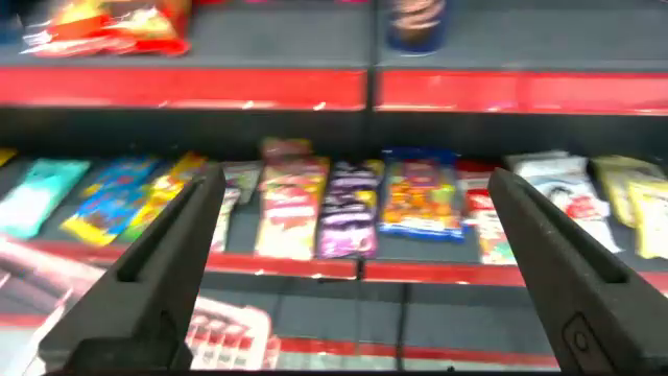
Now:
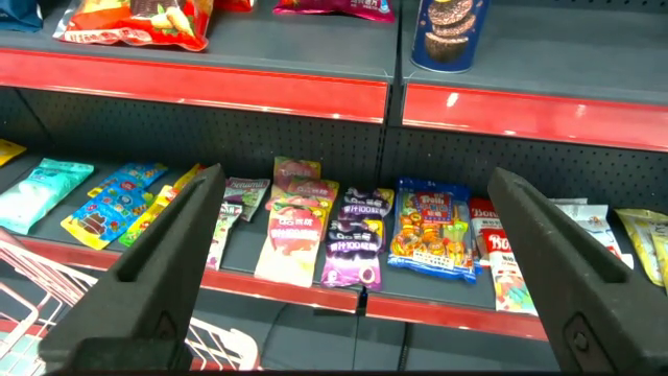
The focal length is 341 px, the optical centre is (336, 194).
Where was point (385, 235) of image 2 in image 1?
[377, 204]
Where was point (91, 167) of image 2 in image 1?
[86, 164]
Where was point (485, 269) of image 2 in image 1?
[472, 228]
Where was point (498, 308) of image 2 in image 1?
[485, 262]
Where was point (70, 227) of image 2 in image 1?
[74, 226]
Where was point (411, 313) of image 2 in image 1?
[406, 275]
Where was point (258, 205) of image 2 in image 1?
[254, 186]
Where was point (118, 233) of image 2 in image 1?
[121, 228]
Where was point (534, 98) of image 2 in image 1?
[501, 75]
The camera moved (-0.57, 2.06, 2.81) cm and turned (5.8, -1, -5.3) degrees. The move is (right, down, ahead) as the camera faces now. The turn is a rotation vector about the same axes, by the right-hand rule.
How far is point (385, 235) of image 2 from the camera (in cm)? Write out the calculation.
In image 1: (377, 204)
Lens distortion: small
Without the rotation = (377, 204) rotated by (-5.8, 1, 5.3) degrees = (381, 243)
Disparity in y = 243 - 235 = 8 px, too small to triangulate
Depth by eye ≈ 68.5 cm
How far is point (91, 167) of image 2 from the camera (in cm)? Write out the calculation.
In image 1: (86, 164)
Lens distortion: small
Without the rotation = (86, 164) rotated by (-5.8, 1, 5.3) degrees = (99, 176)
Disparity in y = 176 - 167 = 9 px, too small to triangulate
Depth by eye ≈ 79.9 cm
